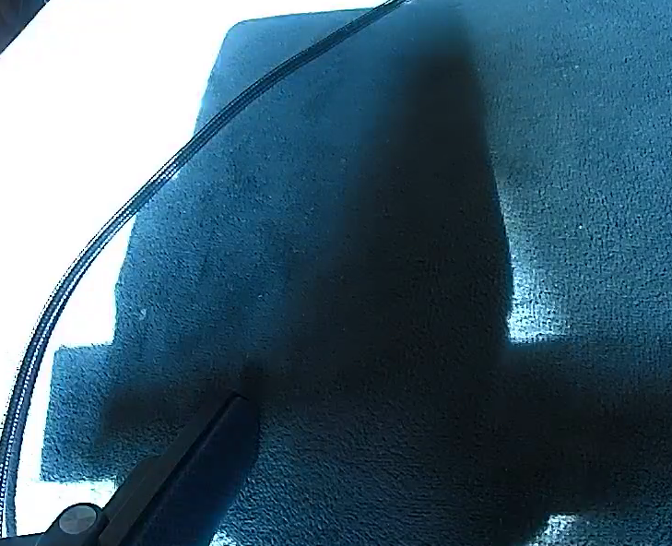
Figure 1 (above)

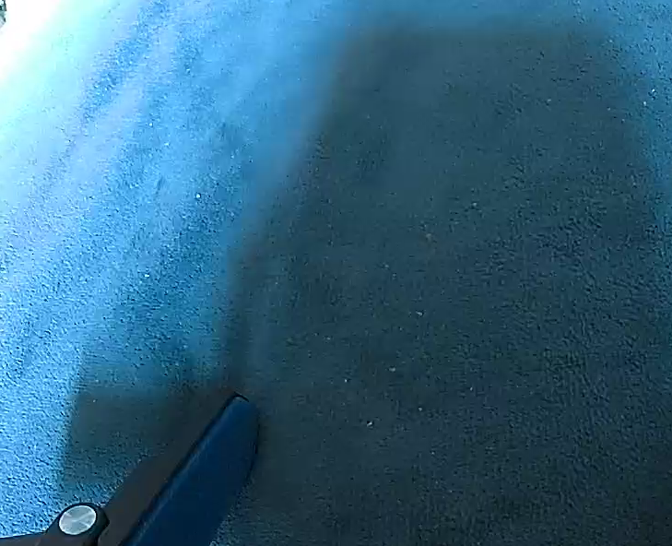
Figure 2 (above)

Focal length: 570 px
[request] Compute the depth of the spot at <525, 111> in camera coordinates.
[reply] about 14.2 centimetres
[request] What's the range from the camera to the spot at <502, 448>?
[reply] about 10.3 centimetres
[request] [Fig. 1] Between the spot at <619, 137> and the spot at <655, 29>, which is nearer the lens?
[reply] the spot at <619, 137>
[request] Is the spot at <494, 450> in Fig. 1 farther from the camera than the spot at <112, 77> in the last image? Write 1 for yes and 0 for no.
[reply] 0
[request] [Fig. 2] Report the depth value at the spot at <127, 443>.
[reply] about 11.9 centimetres
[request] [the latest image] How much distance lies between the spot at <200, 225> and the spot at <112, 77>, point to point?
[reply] about 9.0 centimetres
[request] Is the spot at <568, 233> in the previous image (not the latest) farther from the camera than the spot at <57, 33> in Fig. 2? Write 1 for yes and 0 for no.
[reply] 0
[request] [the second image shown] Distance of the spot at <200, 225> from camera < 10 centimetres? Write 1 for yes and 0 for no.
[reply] 0
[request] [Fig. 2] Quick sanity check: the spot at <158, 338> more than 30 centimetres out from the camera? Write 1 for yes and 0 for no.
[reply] 0
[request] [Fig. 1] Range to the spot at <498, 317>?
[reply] about 12.1 centimetres
